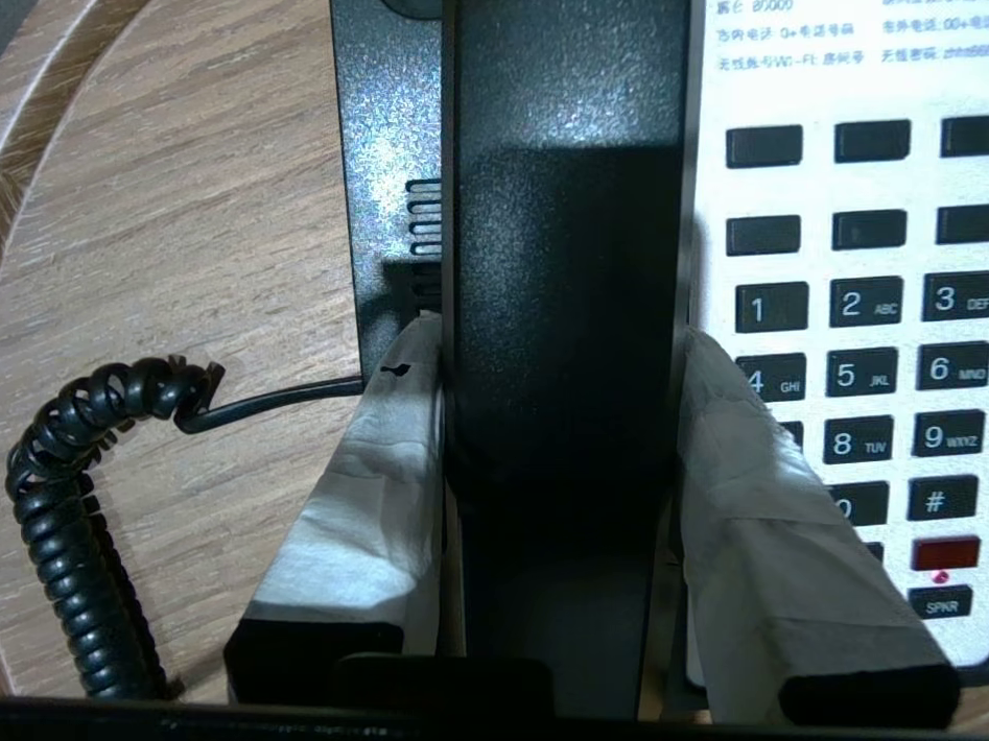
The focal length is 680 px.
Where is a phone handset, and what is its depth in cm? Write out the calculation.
Position in the image: (568, 302)
Edges: (450, 346), (669, 354)
Apparent size = sqrt((669 - 450)^2 + (354 - 346)^2) = 219 px
Physical size ≈ 3.7 cm
Distance from the camera = focal length * physical size / apparent size = 680 * 3.7 / 219 = 11.5 cm
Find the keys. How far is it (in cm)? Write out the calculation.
Position in the image: (875, 302)
Edges: (830, 303), (901, 299)
Apparent size = sqrt((901 - 830)^2 + (303 - 299)^2) = 71 px
Physical size ≈ 1.5 cm
Distance from the camera = focal length * physical size / apparent size = 680 * 1.5 / 71 = 14.4 cm
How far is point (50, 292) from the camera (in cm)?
17.7
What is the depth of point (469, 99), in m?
0.108
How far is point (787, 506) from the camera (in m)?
0.092
